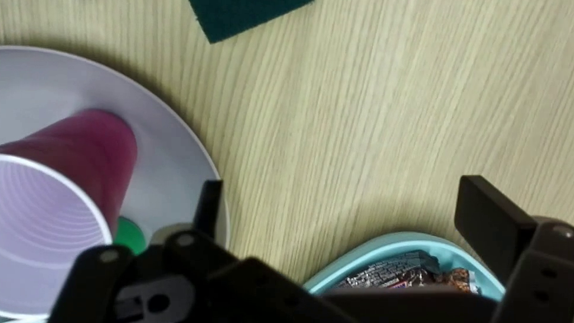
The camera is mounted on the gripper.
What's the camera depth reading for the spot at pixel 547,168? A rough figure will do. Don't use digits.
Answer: Thirty-three centimetres
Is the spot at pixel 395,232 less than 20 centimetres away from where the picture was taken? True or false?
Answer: False
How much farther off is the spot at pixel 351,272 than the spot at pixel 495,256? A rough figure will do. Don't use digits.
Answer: Twenty-one centimetres
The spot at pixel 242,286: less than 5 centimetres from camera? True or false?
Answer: False
